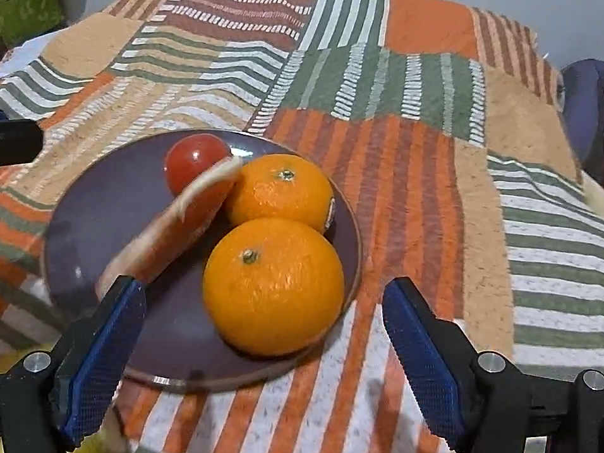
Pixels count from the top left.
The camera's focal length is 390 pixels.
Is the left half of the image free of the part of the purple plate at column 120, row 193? No
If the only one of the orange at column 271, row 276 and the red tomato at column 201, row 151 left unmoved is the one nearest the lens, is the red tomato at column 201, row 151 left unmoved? No
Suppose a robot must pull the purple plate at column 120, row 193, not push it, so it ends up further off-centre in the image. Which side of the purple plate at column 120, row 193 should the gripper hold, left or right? Left
